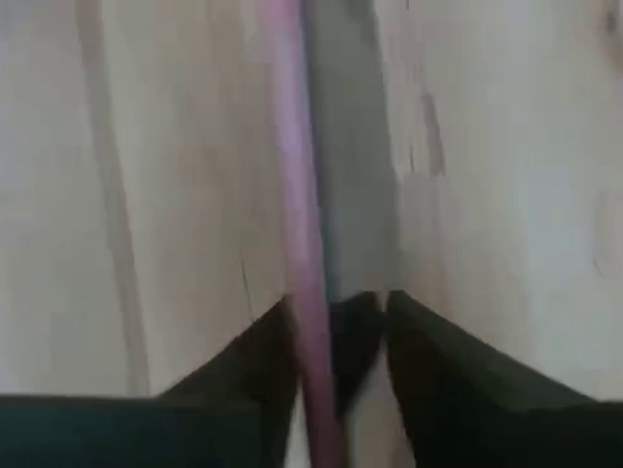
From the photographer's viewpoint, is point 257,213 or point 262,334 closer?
point 262,334

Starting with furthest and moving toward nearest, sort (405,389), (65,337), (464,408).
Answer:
(65,337) > (405,389) > (464,408)

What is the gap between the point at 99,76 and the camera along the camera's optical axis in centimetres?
12.5

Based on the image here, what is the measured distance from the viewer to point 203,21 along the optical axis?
128 millimetres

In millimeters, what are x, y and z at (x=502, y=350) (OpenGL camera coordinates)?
(63, -39, -141)

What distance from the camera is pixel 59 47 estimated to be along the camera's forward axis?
12.3 cm

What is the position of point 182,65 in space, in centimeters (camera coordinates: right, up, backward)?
(-4.0, 5.2, -12.8)

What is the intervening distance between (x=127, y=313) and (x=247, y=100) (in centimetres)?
7.5

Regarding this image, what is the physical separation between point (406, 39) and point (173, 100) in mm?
76

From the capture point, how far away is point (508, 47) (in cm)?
13.9

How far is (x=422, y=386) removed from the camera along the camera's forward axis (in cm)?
7.9

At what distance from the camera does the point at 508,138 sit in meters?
0.139

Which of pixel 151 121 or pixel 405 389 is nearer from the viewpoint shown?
pixel 405 389

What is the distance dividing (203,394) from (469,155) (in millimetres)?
114

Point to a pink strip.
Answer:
[299, 234]

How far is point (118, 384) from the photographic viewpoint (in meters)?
0.128

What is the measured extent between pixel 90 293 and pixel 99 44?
0.075m

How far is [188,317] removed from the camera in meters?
0.129
